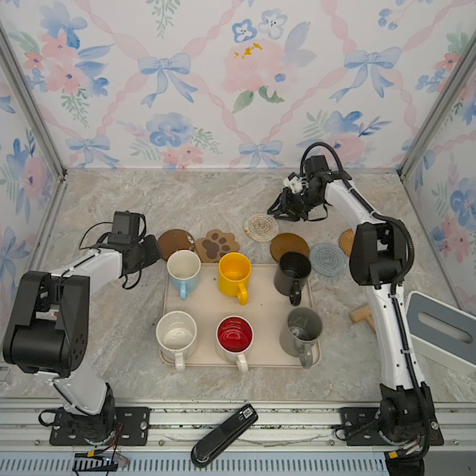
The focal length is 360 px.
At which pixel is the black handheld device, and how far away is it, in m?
(246, 415), 0.736 m
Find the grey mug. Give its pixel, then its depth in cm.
(301, 327), 87.2 cm
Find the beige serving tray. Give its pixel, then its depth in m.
(209, 302), 0.940 m
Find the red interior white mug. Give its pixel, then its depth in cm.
(235, 334), 86.6 cm
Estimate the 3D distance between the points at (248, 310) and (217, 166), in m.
0.524
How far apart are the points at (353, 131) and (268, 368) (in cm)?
76.5
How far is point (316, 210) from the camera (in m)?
1.126
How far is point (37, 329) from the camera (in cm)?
48.3
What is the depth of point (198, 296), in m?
0.951
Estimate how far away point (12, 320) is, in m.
0.482
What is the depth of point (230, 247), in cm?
103.2
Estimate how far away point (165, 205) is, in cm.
114.0
